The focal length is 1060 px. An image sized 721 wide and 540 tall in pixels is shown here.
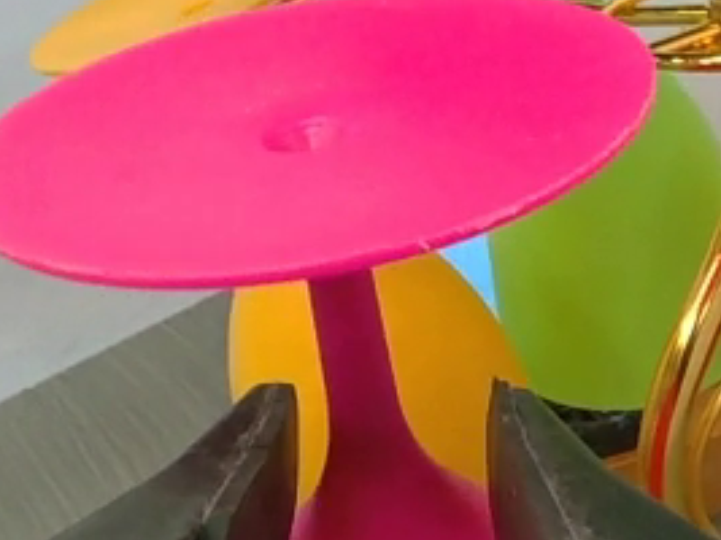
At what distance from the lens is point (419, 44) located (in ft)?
0.437

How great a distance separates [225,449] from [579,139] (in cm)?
5.0

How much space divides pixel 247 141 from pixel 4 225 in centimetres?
2.8

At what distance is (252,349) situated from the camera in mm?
273

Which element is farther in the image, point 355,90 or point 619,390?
point 619,390

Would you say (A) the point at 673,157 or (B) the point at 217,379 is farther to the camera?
(B) the point at 217,379

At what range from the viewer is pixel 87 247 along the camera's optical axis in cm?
10.3

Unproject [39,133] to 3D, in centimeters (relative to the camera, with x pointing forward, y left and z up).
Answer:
(12.3, 3.7, 1.6)

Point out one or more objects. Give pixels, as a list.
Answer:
- pink wine glass [311,136]

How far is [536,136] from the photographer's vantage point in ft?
0.355

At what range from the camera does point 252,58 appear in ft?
0.451

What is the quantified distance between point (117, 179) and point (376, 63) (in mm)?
37

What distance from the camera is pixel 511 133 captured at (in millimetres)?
110

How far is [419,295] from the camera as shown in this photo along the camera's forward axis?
26.4 cm

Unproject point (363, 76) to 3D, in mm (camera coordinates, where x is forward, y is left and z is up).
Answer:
(129, 0, 23)

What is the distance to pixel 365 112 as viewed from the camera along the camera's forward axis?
0.122 meters

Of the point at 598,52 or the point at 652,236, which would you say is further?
the point at 652,236

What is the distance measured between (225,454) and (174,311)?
2.342ft
